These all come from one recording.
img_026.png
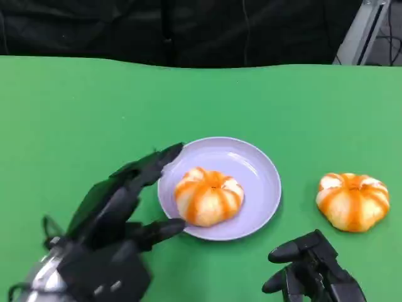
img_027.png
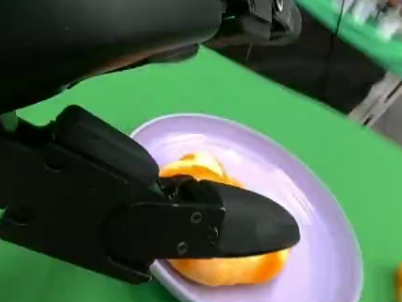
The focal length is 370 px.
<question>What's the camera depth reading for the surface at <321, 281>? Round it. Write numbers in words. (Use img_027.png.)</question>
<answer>eleven inches</answer>
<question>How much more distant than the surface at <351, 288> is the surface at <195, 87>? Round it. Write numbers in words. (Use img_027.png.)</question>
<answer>six inches</answer>
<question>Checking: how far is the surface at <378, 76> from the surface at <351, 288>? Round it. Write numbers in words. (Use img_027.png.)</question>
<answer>thirty-four inches</answer>
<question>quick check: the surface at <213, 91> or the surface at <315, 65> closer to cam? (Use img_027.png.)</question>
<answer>the surface at <213, 91></answer>
